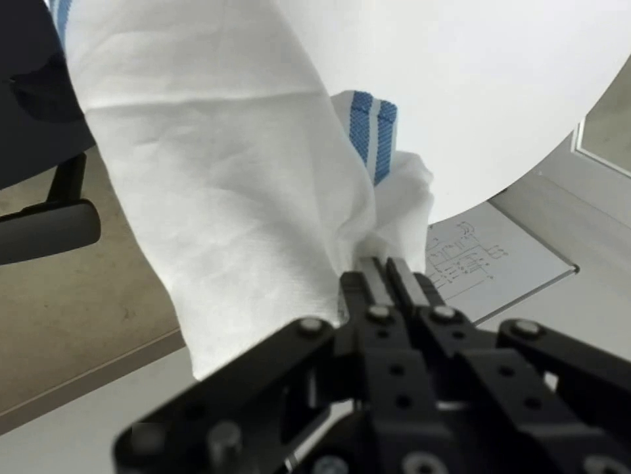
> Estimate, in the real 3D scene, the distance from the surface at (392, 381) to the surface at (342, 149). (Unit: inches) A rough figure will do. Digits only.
4
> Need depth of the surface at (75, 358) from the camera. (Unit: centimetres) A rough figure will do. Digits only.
176
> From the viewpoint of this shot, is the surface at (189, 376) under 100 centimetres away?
No.
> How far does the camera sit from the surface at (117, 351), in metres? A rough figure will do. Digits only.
1.82
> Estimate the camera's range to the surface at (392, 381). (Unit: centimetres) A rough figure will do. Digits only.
10
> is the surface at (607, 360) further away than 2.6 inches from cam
Yes.
